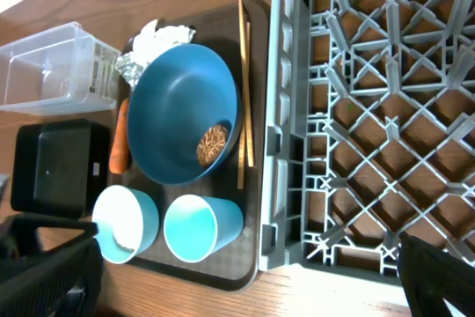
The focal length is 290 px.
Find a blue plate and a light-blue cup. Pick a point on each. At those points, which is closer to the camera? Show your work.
Blue plate: pixel (184, 99), depth ≈ 45.6 cm
Light-blue cup: pixel (204, 219), depth ≈ 39.4 cm
Comparison: 39.4 < 45.6
Closer: light-blue cup
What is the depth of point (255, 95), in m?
0.40
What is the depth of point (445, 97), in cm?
28.8
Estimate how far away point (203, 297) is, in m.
0.41
